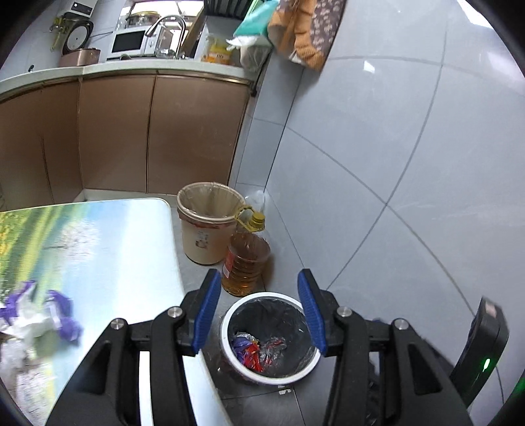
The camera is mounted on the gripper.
With the gripper opened to 0.16 m, will the beige lined bin at [205, 223] fit between the fingers?
no
How long is the beige lined bin at [205, 223] from one end to the other?
0.358 m
hey which is further back, the black liner at [290, 332] or the beige lined bin at [205, 223]
the beige lined bin
